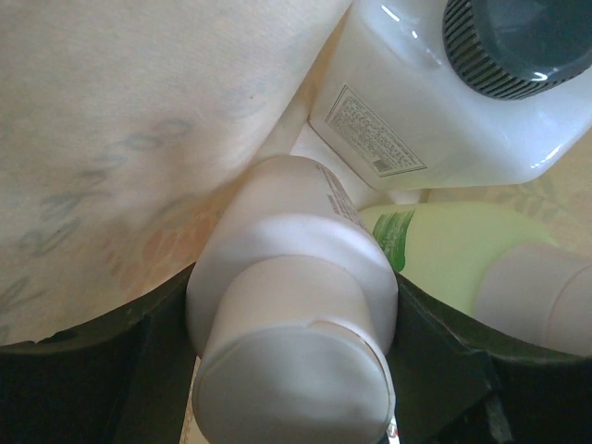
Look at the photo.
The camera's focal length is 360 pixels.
1. Is the cream squat bottle at [294, 305] less than 3cm from where the fingers end?
no
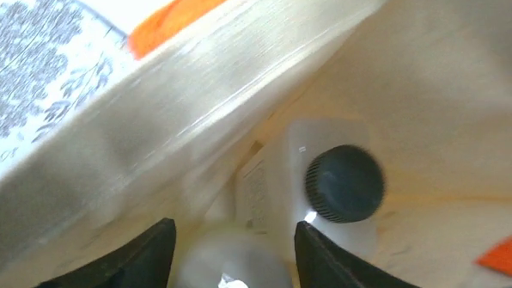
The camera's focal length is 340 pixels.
2. Is the white rectangular bottle at [336, 181] less than 2cm from where the fingers end?
no
